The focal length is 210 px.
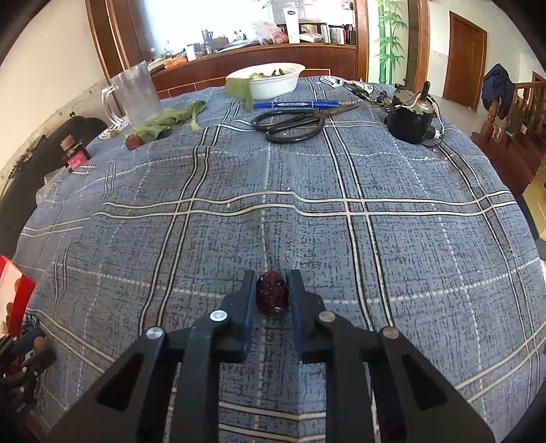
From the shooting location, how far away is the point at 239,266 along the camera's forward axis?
13.9 centimetres

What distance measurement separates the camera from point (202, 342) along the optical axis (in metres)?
0.062

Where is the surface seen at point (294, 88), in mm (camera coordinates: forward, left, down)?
(327, -44, -251)

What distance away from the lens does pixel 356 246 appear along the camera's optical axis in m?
0.136

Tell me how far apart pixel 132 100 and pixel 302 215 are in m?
0.392

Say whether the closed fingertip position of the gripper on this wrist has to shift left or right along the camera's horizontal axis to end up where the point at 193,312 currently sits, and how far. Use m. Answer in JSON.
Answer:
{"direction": "left", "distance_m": 0.051}

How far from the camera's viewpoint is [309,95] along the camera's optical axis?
30.8 centimetres

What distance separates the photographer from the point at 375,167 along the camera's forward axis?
0.185 meters

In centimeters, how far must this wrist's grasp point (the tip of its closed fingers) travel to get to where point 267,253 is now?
2.2

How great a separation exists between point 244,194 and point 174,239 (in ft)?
0.233

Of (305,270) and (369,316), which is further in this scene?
(305,270)

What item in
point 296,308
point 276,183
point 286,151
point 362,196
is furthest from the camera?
point 286,151

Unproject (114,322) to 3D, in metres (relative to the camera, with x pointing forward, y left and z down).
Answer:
(0.116, 0.121, 0.075)

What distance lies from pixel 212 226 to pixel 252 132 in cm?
15.1

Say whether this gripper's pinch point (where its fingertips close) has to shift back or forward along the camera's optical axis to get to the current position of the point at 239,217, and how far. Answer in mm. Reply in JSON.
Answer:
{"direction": "forward", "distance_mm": 36}

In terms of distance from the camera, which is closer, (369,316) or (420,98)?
(369,316)

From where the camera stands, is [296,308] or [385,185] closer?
[296,308]

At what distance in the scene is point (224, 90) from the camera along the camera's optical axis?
403mm

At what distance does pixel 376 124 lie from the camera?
0.785 ft

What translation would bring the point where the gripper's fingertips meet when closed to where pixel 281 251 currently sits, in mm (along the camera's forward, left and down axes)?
(12, -6, -18)

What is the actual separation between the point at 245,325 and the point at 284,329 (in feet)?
0.143

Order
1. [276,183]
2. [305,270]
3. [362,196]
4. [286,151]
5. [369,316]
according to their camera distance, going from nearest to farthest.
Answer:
1. [369,316]
2. [305,270]
3. [362,196]
4. [276,183]
5. [286,151]

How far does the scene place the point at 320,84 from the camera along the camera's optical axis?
1.143 ft

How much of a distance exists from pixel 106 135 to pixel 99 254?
1.460 ft

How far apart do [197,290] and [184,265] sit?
2.4cm

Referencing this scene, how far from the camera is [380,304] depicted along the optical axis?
0.109 metres

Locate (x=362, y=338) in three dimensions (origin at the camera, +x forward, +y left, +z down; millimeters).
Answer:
(65, -34, 43)
